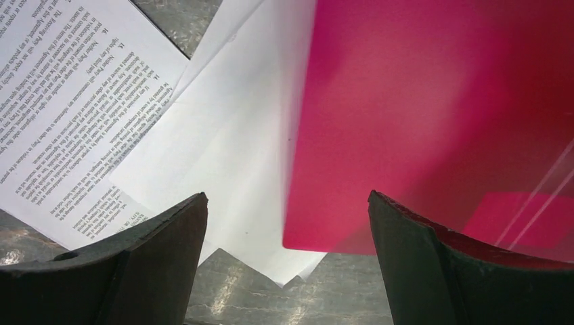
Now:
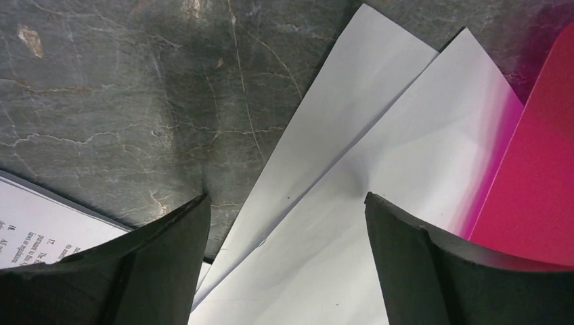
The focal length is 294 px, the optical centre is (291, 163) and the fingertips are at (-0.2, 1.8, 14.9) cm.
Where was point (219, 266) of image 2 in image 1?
[195, 65]
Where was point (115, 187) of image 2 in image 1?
out of view
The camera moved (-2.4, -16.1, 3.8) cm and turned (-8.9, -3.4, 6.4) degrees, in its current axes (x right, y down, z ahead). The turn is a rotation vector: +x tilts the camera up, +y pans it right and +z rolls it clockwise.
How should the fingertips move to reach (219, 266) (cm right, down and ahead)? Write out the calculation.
Match in image 1: (195, 65)
Lens distortion: small
Corrected for the turn = (195, 65) rotated by (8.9, 3.4, -6.4) degrees = (195, 25)
Parallax in y = 25 - 266 = -241 px
Pixels from centre = 25 - 163 = -138 px
Depth = (focal length · move down - pixels from centre · move ahead) / parallax = (294 · (-16.1) - (-138) · 3.8) / (-241) = (-4733.4 - (-524.4)) / (-241) = -4209 / (-241) = 17.5 cm
Right of the camera = (x - centre x) · depth / focal length = (219 - 291) · 17.5 / 294 = -4.3 cm
Down from the camera = (y - centre y) · depth / focal length = (266 - 163) · 17.5 / 294 = 6.1 cm
From the fingertips = (right, down, depth) - fingertips = (-4.3, 6.1, 17.5) - (-0.2, 1.8, 14.9) = (-4.1, 4.3, 2.6) cm
Between the fingers? no
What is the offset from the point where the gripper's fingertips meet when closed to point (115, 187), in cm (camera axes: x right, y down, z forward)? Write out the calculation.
Match in image 1: out of view, so can't triangulate
Depth by eye ≈ 13.8 cm
Right of the camera = (x - centre x) · depth / focal length = (115 - 291) · 13.8 / 294 = -8.3 cm
Down from the camera = (y - centre y) · depth / focal length = (187 - 163) · 13.8 / 294 = 1.1 cm
From the fingertips = (right, down, depth) - fingertips = (-8.3, 1.1, 13.8) - (-0.2, 1.8, 14.9) = (-8.1, -0.7, -1.1) cm
Between the fingers? no
